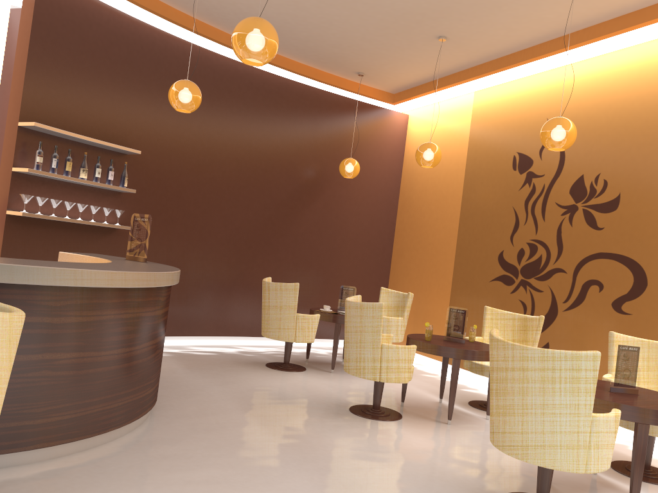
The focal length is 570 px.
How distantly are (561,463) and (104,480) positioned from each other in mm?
2451

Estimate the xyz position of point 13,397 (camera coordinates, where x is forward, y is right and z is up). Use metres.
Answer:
(3.03, -1.68, -0.80)

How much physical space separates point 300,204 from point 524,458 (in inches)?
224

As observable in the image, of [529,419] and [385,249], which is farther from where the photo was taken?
[385,249]

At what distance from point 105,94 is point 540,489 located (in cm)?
569

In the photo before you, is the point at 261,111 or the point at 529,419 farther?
the point at 261,111

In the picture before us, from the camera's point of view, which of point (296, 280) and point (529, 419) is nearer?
point (529, 419)

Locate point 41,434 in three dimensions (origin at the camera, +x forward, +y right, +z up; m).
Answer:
(3.15, -1.59, -1.04)

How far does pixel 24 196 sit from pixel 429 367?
17.7ft

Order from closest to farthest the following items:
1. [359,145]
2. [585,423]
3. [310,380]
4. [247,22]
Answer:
[585,423], [247,22], [310,380], [359,145]

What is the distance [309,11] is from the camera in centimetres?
628

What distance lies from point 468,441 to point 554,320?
7.58 ft

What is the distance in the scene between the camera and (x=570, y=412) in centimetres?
302

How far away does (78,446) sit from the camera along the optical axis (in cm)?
339

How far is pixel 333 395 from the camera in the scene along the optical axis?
219 inches

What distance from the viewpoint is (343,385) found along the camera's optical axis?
239 inches

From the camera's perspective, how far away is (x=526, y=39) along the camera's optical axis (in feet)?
20.7

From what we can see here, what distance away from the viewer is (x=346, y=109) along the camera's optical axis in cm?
868

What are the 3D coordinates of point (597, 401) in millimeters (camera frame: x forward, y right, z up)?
(3488, 1642, -950)

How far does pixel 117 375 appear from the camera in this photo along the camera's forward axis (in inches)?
140

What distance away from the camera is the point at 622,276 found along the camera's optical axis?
222 inches

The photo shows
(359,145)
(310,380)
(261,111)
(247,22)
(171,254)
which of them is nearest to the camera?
(247,22)

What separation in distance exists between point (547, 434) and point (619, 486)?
139cm
